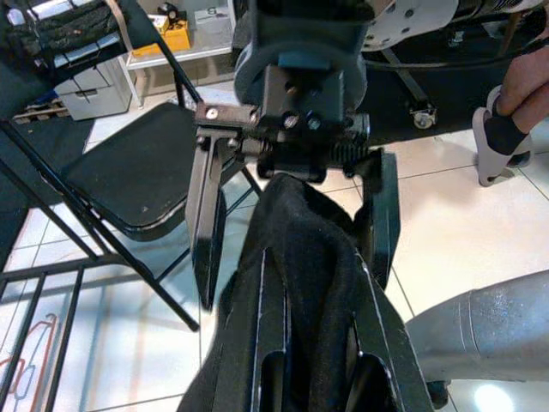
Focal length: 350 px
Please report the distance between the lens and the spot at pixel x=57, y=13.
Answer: Approximately 65.0 cm.
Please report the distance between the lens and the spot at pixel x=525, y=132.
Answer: Approximately 100.3 cm.
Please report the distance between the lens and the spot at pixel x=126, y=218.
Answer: Approximately 67.4 cm.
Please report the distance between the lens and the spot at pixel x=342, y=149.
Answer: Approximately 15.3 cm.
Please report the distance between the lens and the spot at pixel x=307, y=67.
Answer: Approximately 13.8 cm.
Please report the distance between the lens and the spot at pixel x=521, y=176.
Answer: Approximately 115.2 cm.
